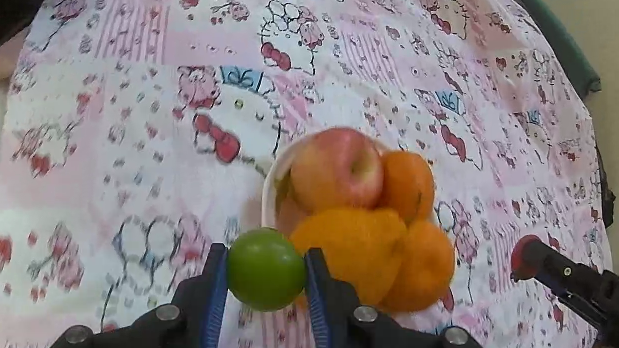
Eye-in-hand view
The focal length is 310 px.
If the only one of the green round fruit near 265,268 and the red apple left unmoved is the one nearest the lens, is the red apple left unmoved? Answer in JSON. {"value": "no"}
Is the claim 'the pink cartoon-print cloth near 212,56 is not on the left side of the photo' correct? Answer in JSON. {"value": "no"}
